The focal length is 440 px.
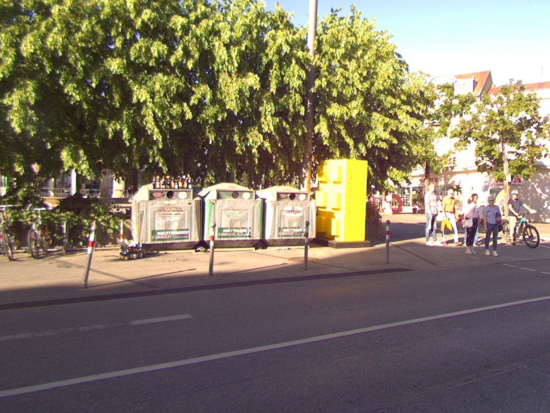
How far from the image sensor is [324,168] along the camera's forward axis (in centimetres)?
1300

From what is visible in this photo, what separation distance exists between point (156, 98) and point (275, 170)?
3.90 metres

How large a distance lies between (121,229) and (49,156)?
234 centimetres

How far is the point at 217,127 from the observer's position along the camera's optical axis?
11.8 metres

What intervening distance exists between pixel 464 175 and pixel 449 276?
89.8 ft

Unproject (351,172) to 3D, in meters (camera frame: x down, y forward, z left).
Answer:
(-0.94, 12.31, -2.20)

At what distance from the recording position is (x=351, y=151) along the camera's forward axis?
526 inches

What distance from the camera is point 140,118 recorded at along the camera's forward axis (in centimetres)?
1084

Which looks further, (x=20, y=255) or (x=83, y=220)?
(x=83, y=220)

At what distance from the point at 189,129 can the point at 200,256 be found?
129 inches

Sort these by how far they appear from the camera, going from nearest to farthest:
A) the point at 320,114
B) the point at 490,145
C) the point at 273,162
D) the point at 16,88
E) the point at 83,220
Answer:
1. the point at 16,88
2. the point at 83,220
3. the point at 273,162
4. the point at 320,114
5. the point at 490,145

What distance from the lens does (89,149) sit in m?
12.0

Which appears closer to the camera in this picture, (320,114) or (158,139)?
(158,139)

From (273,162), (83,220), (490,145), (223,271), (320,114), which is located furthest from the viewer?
(490,145)

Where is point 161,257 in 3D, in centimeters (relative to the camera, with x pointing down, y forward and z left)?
(114, 1041, 259)

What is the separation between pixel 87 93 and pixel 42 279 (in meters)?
4.71

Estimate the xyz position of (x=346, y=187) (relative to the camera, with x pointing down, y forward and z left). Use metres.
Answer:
(-0.52, 12.28, -2.05)

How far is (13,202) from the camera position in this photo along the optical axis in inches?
442

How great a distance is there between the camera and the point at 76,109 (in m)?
10.7

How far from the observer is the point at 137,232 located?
10170 millimetres

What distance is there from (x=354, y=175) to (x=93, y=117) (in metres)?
6.97

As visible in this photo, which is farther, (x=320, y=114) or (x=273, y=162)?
(x=320, y=114)

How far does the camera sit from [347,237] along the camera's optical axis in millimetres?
12337
